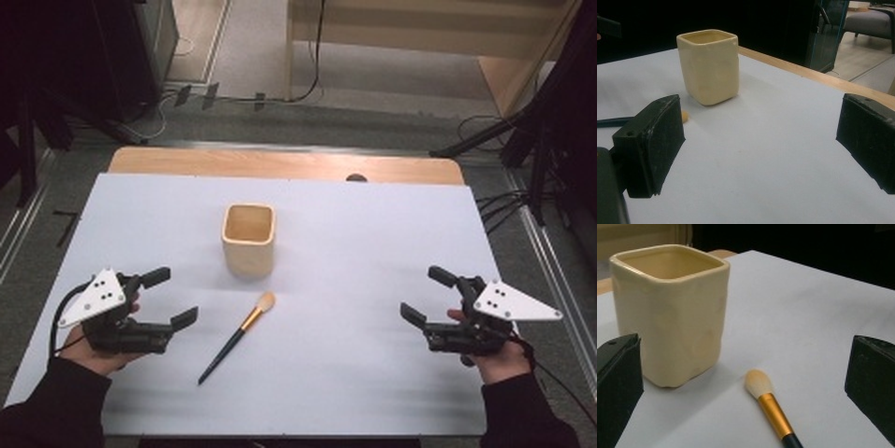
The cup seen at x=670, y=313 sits 8 inches from the camera.
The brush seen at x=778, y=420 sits 9 inches from the camera.
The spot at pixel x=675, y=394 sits 9 inches from the camera.
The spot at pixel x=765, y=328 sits 15 inches from the camera.
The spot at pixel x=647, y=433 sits 8 inches from the camera.
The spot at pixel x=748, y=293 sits 18 inches from the camera.
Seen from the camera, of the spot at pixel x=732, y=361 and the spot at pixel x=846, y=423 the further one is the spot at pixel x=732, y=361.
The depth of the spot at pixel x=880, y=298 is 20 inches.
